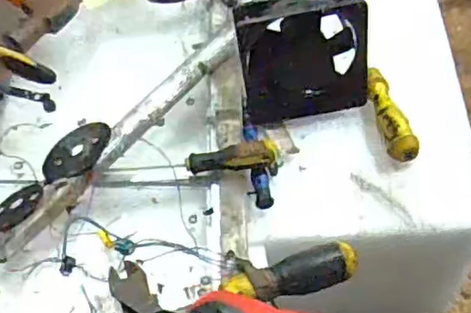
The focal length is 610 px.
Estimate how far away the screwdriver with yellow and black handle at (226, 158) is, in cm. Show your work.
Edges: (186, 159), (282, 158)
Physical size ≈ 9.0 cm
Size in pixels = √((282 - 186)² + (159 - 158)²) = 96 px
Distance = focal length · physical size / size in pixels = 610 · 9.0 / 96 = 57.2 cm
